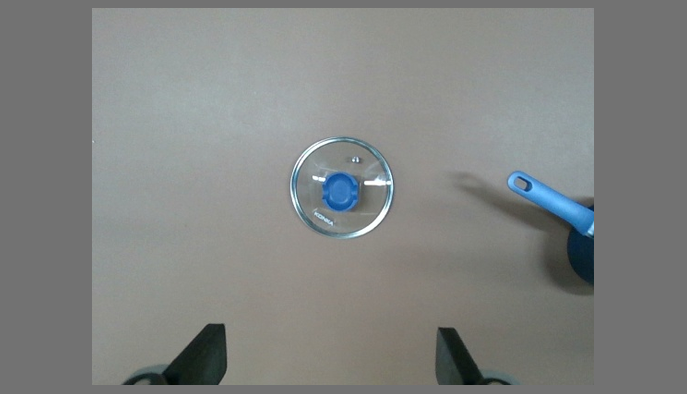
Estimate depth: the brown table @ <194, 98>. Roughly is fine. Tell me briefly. The brown table @ <194, 98> sits about 0.60 metres away.
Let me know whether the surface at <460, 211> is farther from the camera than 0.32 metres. Yes
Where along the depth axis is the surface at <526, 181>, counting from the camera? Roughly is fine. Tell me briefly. About 0.50 metres from the camera.
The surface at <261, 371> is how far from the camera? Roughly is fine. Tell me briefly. Estimated at 0.64 metres.
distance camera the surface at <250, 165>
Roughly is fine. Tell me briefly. The camera is 0.61 metres from the surface at <250, 165>.
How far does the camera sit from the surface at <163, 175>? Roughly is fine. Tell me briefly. The surface at <163, 175> sits about 0.61 metres away.
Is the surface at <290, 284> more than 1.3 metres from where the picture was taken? No
